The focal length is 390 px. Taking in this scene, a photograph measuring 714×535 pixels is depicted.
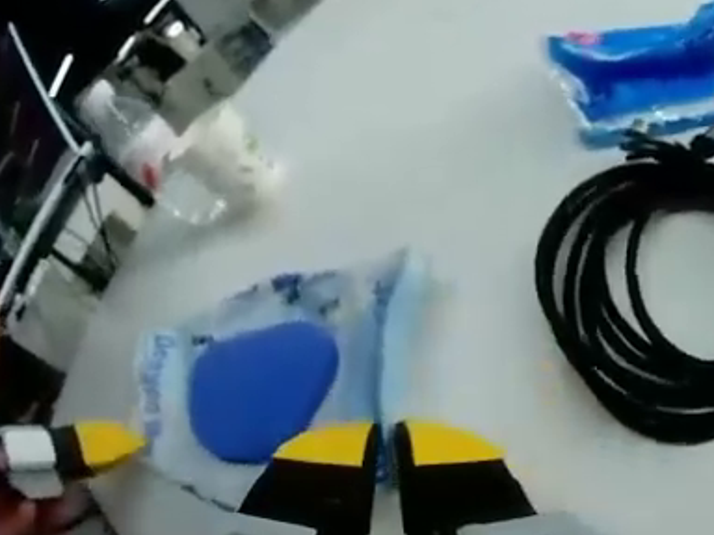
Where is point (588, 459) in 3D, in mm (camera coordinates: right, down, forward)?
(71, 63, 98)

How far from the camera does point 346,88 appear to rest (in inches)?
14.73

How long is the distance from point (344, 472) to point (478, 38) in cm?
33.8

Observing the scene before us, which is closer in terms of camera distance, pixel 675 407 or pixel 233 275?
pixel 675 407

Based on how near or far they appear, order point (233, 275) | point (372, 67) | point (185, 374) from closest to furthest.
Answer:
point (185, 374) < point (233, 275) < point (372, 67)

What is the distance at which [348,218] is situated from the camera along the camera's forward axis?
241 millimetres

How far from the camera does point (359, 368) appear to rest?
0.158 metres

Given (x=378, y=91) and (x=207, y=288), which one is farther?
(x=378, y=91)

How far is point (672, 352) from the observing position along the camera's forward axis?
8.8cm

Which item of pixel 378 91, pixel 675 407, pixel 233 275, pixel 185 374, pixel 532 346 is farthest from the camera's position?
pixel 378 91

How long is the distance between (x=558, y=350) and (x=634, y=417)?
39 millimetres

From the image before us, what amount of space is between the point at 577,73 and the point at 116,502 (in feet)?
1.348

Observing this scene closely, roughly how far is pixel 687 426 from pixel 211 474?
0.208 metres

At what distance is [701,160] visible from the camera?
0.105 metres

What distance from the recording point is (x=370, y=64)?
1.244ft

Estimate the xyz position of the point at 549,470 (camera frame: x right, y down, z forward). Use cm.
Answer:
(6.0, 6.7, 10.4)

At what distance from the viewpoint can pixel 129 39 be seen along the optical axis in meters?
3.435

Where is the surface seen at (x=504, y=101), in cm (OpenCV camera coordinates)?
(9.3, -10.4, 22.0)

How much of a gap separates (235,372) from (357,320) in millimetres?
76

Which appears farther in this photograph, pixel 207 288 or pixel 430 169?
pixel 207 288

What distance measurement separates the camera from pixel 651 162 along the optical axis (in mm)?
123

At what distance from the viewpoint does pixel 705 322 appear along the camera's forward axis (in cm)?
9.4

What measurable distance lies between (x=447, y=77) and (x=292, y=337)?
22.6 centimetres
